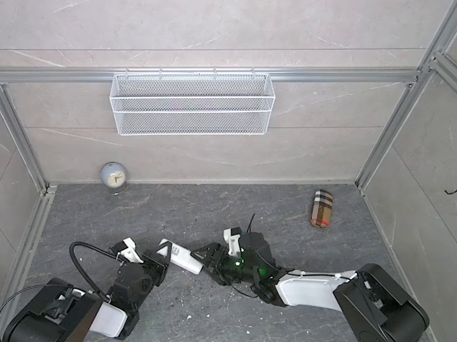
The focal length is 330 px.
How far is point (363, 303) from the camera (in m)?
0.502
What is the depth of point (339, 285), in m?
0.544
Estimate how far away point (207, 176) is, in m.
1.251
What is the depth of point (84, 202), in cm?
117.2
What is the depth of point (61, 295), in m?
0.557
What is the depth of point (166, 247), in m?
0.892
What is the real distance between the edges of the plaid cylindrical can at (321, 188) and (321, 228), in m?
0.162
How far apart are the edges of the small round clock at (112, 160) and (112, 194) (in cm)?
12.2
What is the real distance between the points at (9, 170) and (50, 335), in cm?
72.9
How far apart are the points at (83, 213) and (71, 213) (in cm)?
4.1
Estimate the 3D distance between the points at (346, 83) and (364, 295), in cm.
70.5
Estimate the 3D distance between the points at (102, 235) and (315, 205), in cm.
71.4
